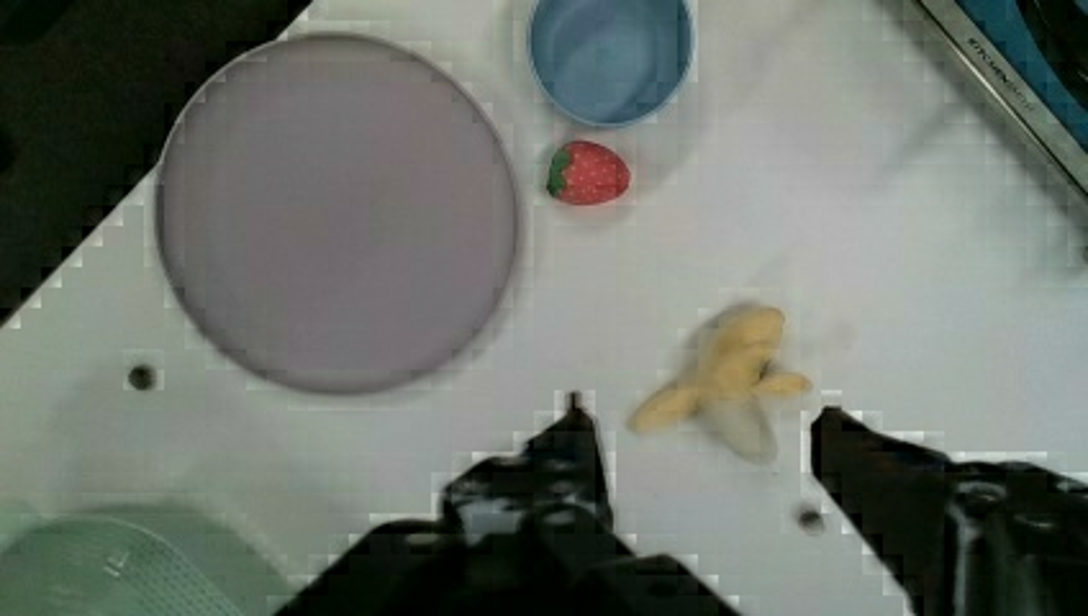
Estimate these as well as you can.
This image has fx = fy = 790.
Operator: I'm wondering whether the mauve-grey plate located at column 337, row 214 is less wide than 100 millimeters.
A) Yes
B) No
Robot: B
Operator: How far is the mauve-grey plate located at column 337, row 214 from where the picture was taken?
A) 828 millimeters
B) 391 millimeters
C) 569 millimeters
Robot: C
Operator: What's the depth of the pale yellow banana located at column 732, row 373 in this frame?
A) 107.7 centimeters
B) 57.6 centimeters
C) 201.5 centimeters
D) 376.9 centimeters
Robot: B
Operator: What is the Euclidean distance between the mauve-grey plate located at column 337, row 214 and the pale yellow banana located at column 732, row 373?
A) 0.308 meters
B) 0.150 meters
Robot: A
